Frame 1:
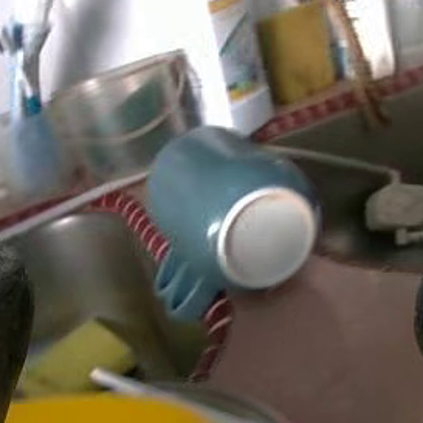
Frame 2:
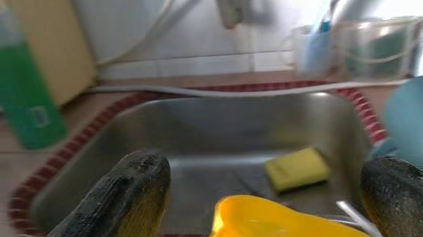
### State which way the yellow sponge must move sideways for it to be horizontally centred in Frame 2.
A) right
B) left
B)

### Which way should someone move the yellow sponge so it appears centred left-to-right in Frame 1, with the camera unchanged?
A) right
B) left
A)

